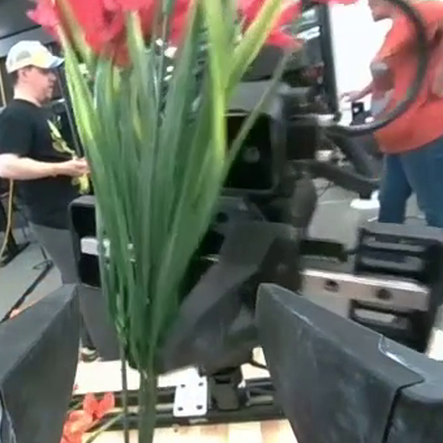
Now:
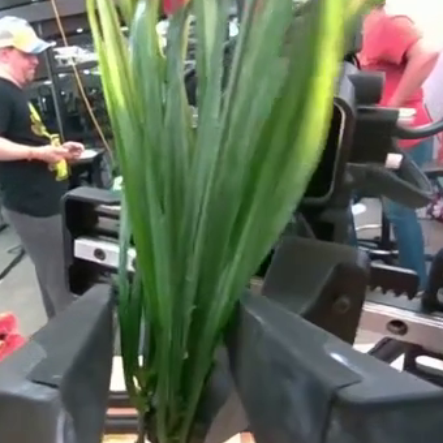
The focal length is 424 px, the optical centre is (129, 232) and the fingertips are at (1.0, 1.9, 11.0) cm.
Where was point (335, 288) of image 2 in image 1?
[274, 257]
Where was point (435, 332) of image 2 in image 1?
[359, 287]
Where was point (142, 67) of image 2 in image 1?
[102, 111]
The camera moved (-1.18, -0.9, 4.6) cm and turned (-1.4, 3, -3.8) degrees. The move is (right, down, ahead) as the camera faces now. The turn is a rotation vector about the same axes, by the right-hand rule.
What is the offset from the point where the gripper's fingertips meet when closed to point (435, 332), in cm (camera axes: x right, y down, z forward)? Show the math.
In image 1: (359, 287)
Lens distortion: small
With the camera's turn undone = (359, 287) rotated by (1.4, -3, 3.8) degrees = (327, 289)
Disparity in x = 327 − 435 = -108 px
Pixels from centre = 327 − 129 = 198 px
Depth = (focal length × move right − pixels from centre × move ahead) ÷ disparity = (424 × (-1.18) − 198 × 4.6) ÷ (-108) = (-500.32 − 910.8) ÷ (-108) = -1411.12 ÷ (-108) = 13.1 cm
Right of the camera ≈ 9.6 cm
Down from the camera ≈ 3.2 cm
From the fingertips = (right, down, depth) − fingertips = (9.6, 3.2, 13.1) − (1.0, 1.9, 11.0) = (8.6, 1.3, 2.1) cm
Would closing now pinch that exact spot? no
